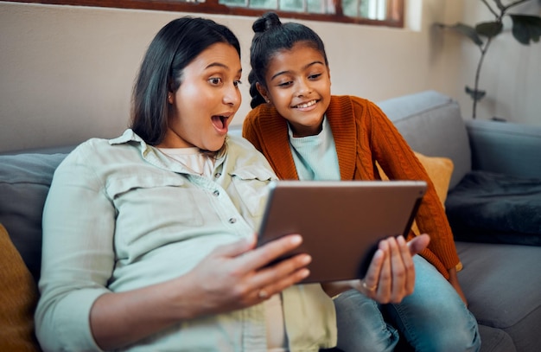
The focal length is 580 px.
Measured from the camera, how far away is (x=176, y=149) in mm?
1345

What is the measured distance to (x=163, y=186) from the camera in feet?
3.86

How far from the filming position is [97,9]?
1.72 metres

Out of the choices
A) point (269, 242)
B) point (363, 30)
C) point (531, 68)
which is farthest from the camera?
point (531, 68)

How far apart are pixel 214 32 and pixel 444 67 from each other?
2.76m

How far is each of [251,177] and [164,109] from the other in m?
0.25

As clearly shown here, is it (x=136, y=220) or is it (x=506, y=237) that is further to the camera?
(x=506, y=237)

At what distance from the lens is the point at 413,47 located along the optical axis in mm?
3402

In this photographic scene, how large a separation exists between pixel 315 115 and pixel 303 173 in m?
0.17

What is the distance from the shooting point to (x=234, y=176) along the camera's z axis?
1.32 meters

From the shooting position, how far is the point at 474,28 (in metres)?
3.48

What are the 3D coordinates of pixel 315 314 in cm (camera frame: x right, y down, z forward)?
(8, 25, 103)

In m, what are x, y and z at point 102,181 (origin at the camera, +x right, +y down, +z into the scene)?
(-0.33, 0.01, 1.14)

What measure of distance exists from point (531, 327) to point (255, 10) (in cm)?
159

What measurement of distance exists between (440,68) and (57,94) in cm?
272

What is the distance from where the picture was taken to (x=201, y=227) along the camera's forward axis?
113cm

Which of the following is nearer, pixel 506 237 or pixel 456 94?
pixel 506 237

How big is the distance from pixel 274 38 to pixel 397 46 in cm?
188

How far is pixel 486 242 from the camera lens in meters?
2.14

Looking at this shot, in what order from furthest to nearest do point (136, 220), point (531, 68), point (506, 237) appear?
1. point (531, 68)
2. point (506, 237)
3. point (136, 220)

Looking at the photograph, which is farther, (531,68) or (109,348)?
(531,68)

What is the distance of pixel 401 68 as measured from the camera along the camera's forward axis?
3.30m

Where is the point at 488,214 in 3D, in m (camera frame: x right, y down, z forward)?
(0.79, 0.14, 2.09)
